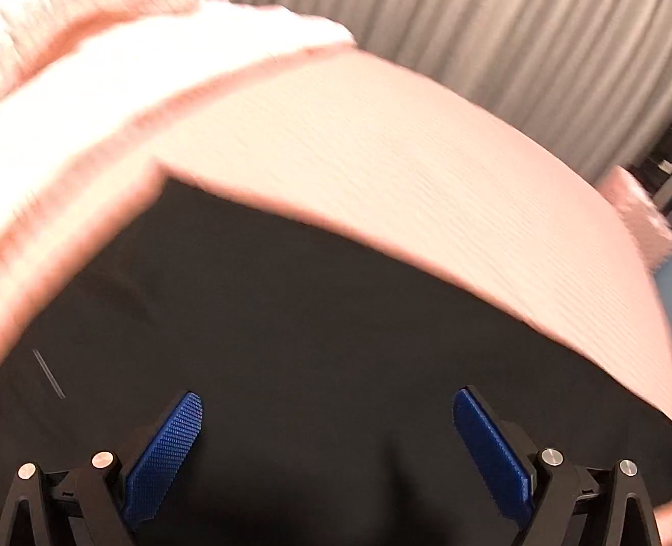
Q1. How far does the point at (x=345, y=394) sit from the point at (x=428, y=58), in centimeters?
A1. I get 160.2 centimeters.

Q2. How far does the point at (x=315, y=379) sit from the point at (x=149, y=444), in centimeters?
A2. I get 8.2 centimeters.

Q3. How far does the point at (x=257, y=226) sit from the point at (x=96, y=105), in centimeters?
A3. I get 21.9 centimeters.

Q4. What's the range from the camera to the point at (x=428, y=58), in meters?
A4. Approximately 1.229 meters.

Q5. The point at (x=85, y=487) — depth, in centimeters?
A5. Maybe 4.5 centimeters.

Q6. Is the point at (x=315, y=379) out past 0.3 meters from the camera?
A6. no

